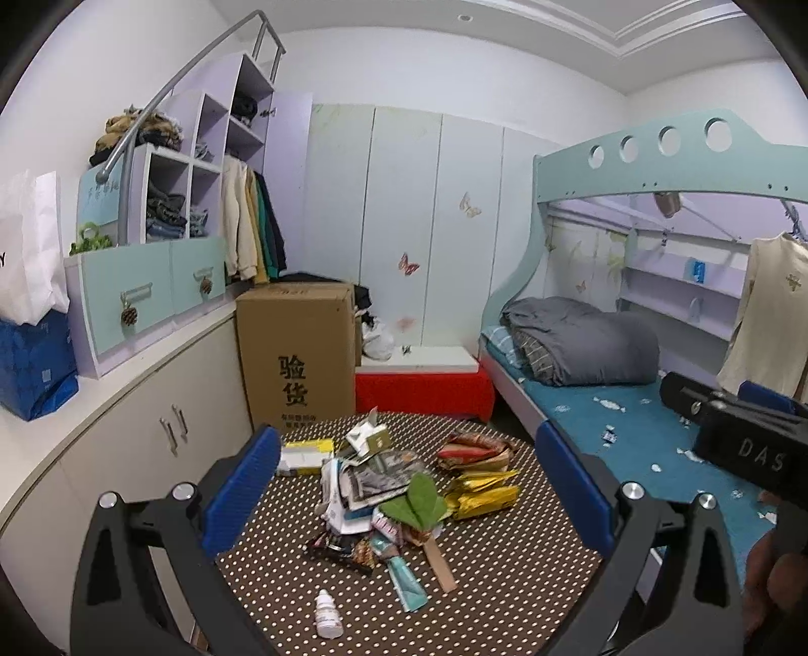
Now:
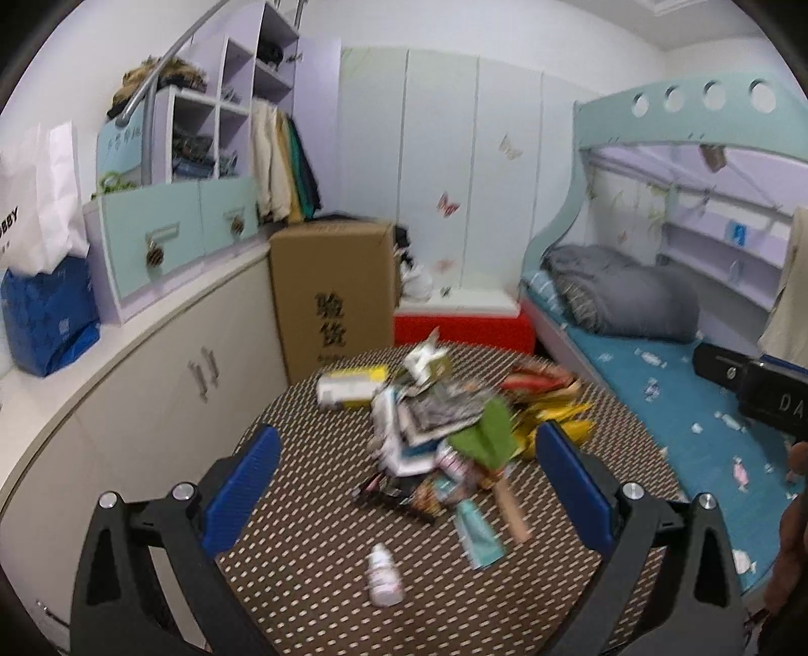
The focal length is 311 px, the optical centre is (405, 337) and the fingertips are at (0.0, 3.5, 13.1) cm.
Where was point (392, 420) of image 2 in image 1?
[335, 488]
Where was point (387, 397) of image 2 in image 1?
[332, 468]
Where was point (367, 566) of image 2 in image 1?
[315, 606]
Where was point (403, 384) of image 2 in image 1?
[345, 457]
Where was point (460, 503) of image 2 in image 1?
[392, 559]
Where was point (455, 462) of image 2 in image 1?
[387, 526]
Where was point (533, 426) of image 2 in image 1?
[461, 492]
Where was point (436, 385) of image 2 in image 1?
[375, 456]
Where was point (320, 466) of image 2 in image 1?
[276, 524]
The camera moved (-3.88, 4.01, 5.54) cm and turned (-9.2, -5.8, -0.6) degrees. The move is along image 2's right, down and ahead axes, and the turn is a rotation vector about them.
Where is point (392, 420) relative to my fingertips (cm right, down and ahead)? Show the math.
Match in image 1: (335, 488)
Lens distortion: too large to triangulate
Depth by eye: about 33.9 cm
Right of the camera: about -1.5 cm
Down from the camera: about 9.3 cm
Offset = (right, down, depth) - fingertips = (-1.5, 9.3, 33.9) - (0.0, 3.5, 13.1) = (-1.5, 5.8, 20.8) cm
Between the fingers? no
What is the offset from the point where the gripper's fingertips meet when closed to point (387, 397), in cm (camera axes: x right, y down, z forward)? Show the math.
Match in image 1: (332, 468)
Lens distortion: too large to triangulate
Depth by eye: about 37.2 cm
Right of the camera: about -2.2 cm
Down from the camera: about 7.4 cm
Offset = (right, down, depth) - fingertips = (-2.2, 7.4, 37.2) - (0.0, 3.5, 13.1) = (-2.2, 3.9, 24.1) cm
Between the fingers? no
